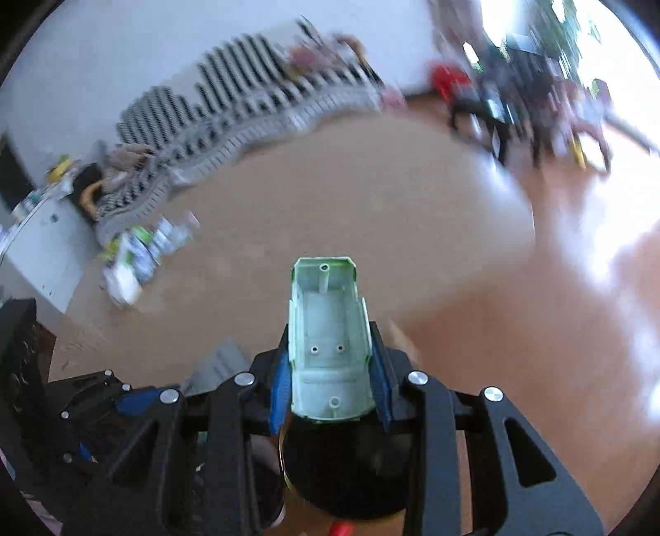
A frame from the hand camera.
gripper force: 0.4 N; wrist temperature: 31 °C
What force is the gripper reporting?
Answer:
0.4 N
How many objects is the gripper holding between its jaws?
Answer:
Just one
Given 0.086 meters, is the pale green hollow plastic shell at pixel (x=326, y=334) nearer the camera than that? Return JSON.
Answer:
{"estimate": false}
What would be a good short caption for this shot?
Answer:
Gripper holding a green plastic shell indoors
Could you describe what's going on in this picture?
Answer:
A black gripper holds a pale green, hollow plastic piece up in front of the camera. Beyond it is a blurry room with a large beige surface, a seat draped in black-and-white fabric, and a shiny brown floor. Bright light comes in at the upper right, near some chairs and greenery.
